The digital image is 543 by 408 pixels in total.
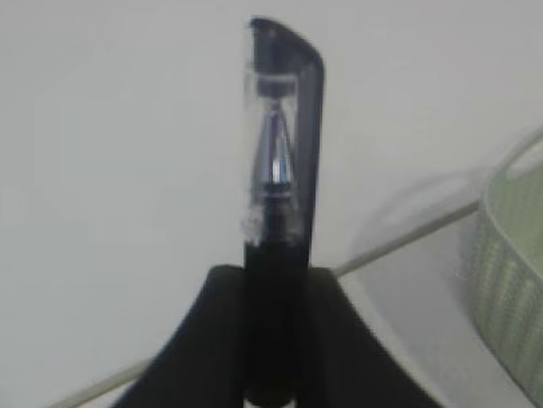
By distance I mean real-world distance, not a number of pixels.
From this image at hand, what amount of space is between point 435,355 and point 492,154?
0.169 m

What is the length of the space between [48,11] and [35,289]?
28.7 cm

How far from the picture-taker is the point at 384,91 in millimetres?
506

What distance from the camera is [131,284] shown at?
0.381 meters

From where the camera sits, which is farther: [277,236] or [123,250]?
[123,250]

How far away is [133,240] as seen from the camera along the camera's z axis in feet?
1.317

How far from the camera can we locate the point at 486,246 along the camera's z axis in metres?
0.318

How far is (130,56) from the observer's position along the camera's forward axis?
1.704 ft

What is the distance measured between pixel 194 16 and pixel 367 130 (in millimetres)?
195

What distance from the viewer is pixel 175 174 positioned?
1.436 ft

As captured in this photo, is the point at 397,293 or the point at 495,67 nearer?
the point at 397,293

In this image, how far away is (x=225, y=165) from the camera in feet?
1.462

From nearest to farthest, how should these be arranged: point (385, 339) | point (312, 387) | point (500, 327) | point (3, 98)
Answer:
point (312, 387) → point (500, 327) → point (385, 339) → point (3, 98)

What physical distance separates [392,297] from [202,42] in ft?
0.894

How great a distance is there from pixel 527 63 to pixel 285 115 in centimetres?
49.2

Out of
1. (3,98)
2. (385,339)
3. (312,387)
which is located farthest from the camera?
(3,98)

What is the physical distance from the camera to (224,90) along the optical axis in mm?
497

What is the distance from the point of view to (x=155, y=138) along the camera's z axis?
45.9 cm

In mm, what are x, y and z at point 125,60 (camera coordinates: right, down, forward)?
(-117, -114, 515)

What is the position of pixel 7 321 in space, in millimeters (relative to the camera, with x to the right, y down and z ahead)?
(-143, 63, 363)

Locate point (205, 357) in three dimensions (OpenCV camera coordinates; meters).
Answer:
(-0.009, 0.020, 0.089)

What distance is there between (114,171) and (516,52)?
1.130 ft

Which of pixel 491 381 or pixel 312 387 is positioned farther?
pixel 491 381
